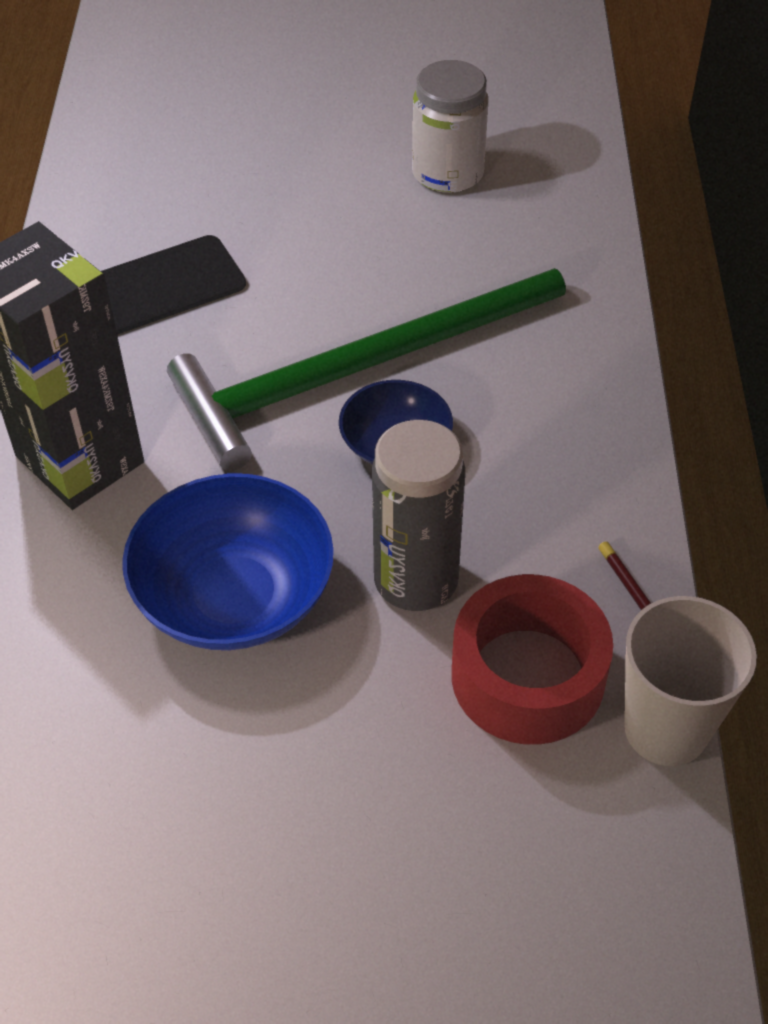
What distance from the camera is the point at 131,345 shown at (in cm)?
117.0

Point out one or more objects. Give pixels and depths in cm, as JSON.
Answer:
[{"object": "jar", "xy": [417, 514], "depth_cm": 91.0}, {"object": "box", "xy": [62, 369], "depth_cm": 96.3}]

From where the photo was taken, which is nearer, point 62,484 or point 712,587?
point 62,484

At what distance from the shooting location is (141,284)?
1.204 meters

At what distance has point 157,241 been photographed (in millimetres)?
1250

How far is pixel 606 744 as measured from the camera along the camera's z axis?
3.077 ft

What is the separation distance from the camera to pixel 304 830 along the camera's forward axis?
0.901 meters

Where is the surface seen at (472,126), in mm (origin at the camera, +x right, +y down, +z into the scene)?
(78, -338, 1232)

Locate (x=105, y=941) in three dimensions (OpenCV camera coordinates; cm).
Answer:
(-17.0, 26.2, 85.6)

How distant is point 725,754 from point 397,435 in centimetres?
104.9

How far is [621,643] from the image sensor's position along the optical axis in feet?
3.238

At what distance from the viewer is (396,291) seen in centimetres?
120.9

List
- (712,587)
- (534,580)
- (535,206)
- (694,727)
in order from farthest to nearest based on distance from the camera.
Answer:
(712,587) → (535,206) → (534,580) → (694,727)

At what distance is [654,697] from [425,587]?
0.629ft

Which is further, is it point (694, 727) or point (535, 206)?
point (535, 206)

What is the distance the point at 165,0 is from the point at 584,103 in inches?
18.29

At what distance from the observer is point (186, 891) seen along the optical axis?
0.876m

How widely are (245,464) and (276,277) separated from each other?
214 millimetres
